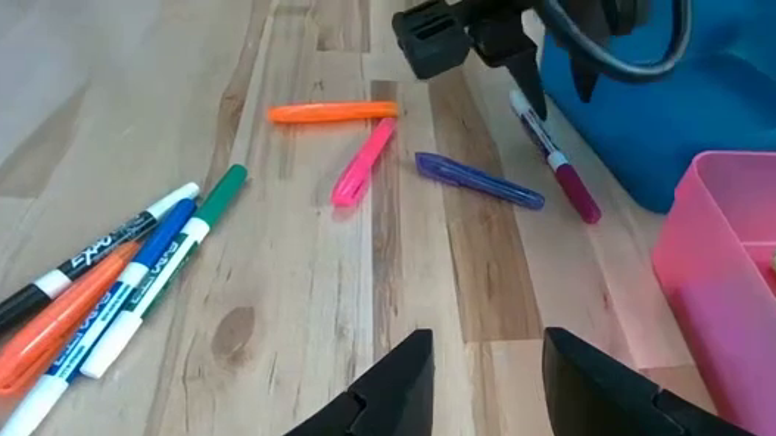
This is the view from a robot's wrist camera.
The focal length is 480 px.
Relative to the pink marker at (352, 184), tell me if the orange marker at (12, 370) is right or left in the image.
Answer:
Left
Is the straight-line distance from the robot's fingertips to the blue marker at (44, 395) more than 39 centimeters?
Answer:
No
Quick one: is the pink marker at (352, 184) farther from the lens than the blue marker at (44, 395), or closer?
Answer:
Farther
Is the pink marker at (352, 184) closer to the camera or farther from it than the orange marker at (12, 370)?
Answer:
Farther
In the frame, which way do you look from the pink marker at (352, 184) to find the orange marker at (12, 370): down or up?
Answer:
Down
